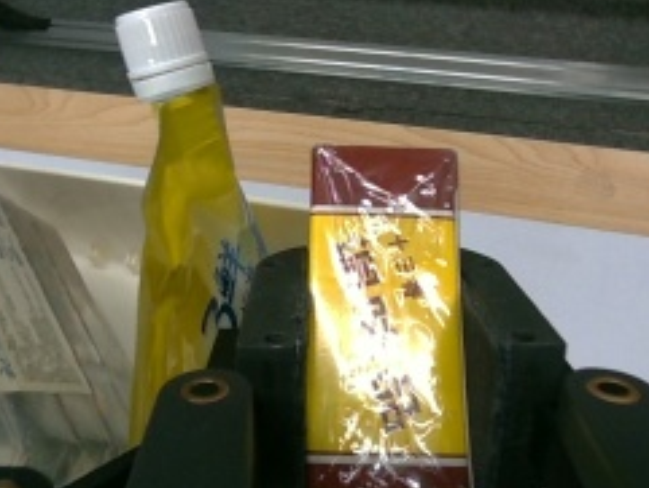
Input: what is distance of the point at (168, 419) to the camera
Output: about 6.5 cm
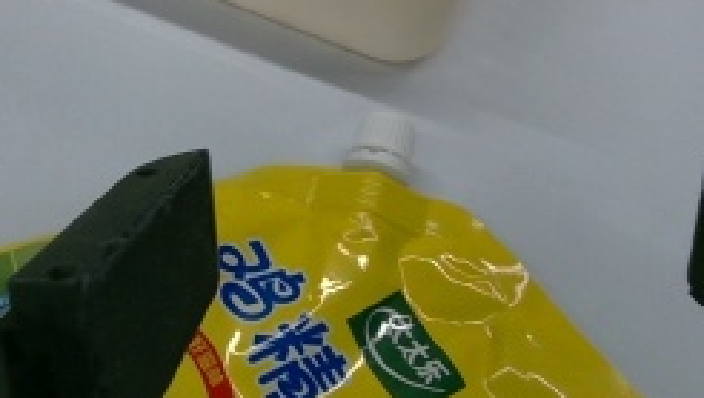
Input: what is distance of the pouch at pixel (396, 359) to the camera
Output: about 16.7 cm
